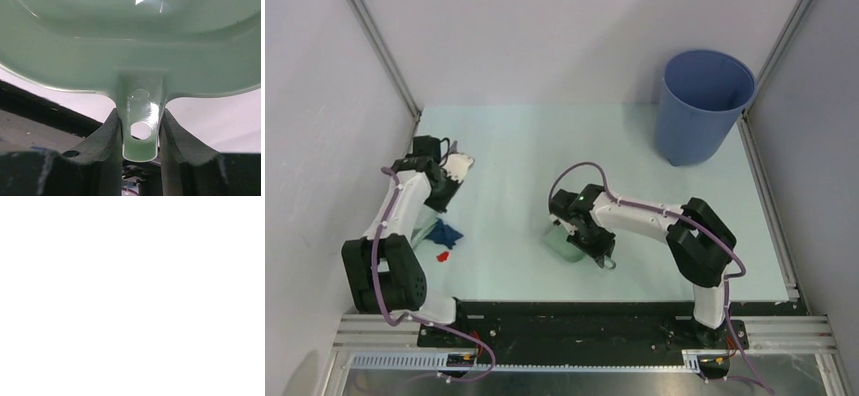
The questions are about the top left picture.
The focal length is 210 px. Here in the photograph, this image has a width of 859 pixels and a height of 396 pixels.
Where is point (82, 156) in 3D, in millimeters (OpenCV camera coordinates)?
(-16, 19, 72)

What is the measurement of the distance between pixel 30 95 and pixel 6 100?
0.026 metres

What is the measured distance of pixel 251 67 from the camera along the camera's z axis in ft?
0.414

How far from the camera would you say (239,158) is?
3.3cm

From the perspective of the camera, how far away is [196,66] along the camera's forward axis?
133 mm

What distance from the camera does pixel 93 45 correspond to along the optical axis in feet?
0.424

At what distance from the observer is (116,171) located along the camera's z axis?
0.098 meters

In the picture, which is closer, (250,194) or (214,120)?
(250,194)

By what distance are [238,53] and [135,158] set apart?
91 mm

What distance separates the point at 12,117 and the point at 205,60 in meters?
0.196

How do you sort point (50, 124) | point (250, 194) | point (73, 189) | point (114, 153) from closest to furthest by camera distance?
point (250, 194) < point (73, 189) < point (114, 153) < point (50, 124)

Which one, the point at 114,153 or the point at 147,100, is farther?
the point at 147,100

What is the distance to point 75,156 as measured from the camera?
0.071 m

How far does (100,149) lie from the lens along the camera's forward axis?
81mm

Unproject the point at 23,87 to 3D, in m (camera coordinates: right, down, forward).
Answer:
(-0.092, -0.009, 0.187)

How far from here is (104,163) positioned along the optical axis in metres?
0.070

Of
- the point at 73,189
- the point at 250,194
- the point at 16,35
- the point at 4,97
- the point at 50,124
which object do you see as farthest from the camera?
the point at 50,124

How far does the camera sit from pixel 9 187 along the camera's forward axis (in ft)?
0.108

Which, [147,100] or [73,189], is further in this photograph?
[147,100]

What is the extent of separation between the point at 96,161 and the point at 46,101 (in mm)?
165

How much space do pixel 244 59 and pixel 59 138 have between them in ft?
0.727

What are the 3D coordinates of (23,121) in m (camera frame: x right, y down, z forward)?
(-0.112, 0.024, 0.232)

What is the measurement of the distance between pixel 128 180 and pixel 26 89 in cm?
28.6
